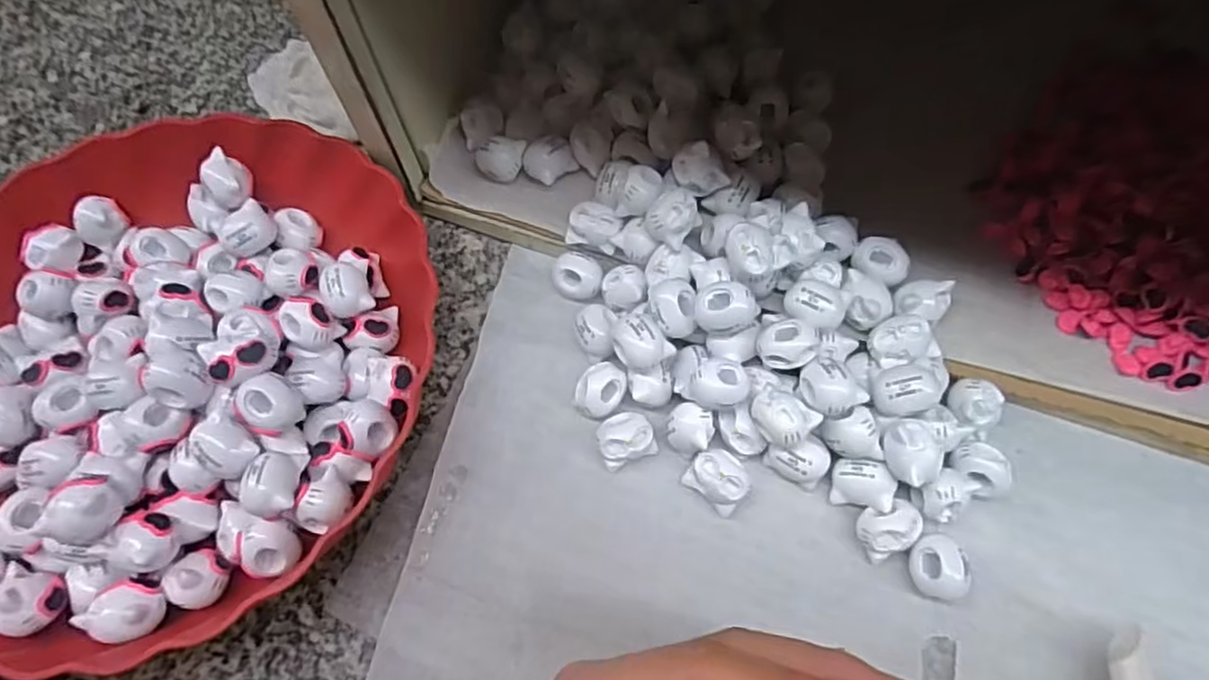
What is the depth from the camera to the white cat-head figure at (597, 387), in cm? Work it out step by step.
Edge pixels: (601, 361), (601, 419)
Actual size across the view ~ 2.6 cm
Apparent size = 419 - 361 = 58 px
Focal length ~ 680 px
Distance from the camera = focal length * actual size / apparent size = 680 * 2.6 / 58 = 30.5 cm
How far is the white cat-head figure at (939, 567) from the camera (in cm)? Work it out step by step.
Edge pixels: (939, 533), (939, 600)
Actual size across the view ~ 2.7 cm
Apparent size = 600 - 533 = 67 px
Distance from the camera = focal length * actual size / apparent size = 680 * 2.7 / 67 = 27.4 cm
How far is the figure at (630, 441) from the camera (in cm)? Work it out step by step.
Edge pixels: (598, 450), (653, 427)
Actual size across the view ~ 2.6 cm
Apparent size = sqrt((653 - 598)**2 + (450 - 427)**2) = 60 px
Distance from the camera = focal length * actual size / apparent size = 680 * 2.6 / 60 = 29.5 cm
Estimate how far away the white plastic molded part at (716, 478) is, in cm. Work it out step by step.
Edge pixels: (693, 456), (744, 499)
Actual size across the view ~ 2.8 cm
Apparent size = sqrt((744 - 693)**2 + (499 - 456)**2) = 67 px
Distance from the camera = focal length * actual size / apparent size = 680 * 2.8 / 67 = 28.4 cm
